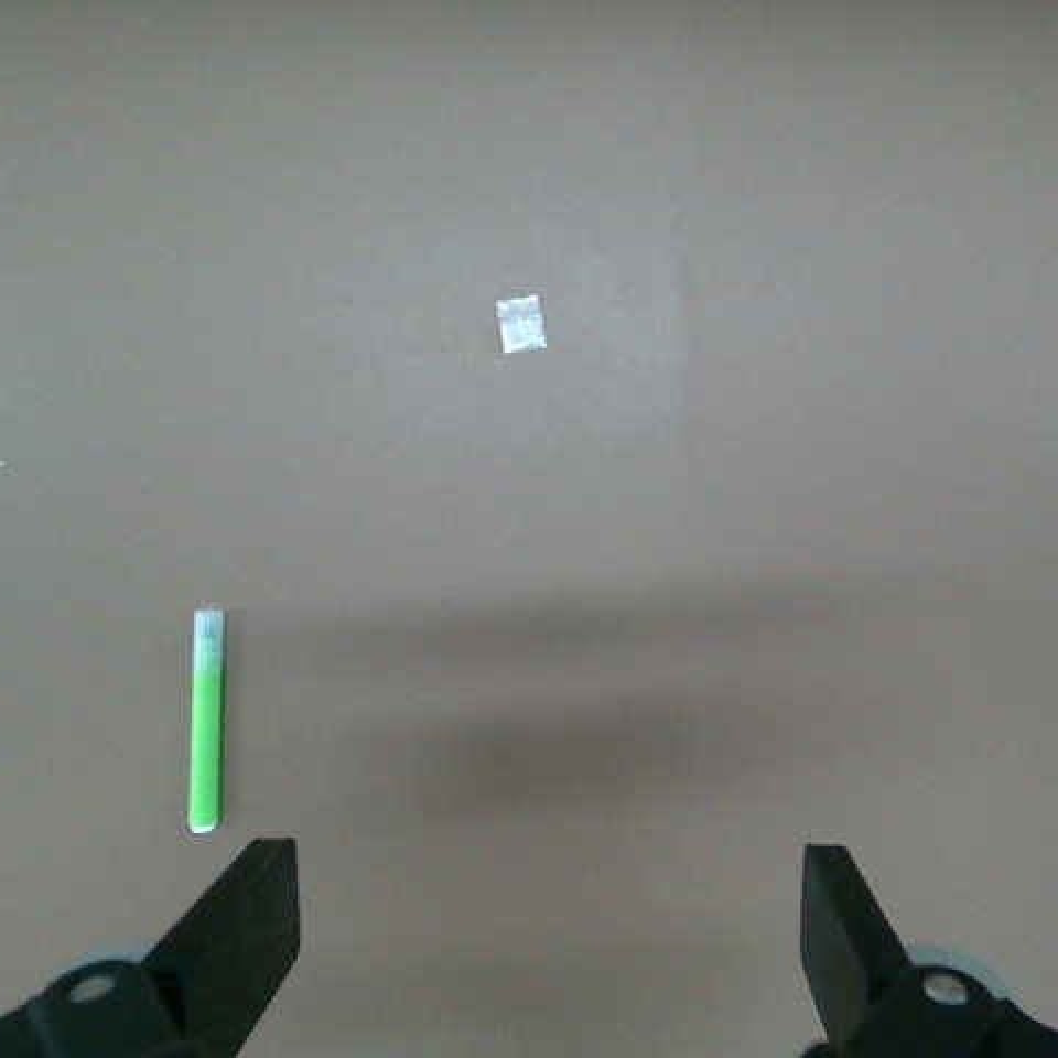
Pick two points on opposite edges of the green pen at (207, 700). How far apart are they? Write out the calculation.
Physical size ≈ 13.4 cm
Edge pixels: (204, 832), (210, 607)
Apparent size = √((210 − 204)² + (832 − 607)²) = 225 px
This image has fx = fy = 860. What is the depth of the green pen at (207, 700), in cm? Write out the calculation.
Depth = focal length × physical size / apparent size = 860 × 13.4 / 225 = 51.2 cm
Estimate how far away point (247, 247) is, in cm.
46.7
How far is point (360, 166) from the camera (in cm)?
46.4
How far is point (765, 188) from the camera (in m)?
0.47
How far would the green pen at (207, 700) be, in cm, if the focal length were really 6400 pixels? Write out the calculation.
Depth = focal length × physical size / apparent size = 6400 × 13.4 / 225 = 381.2 cm
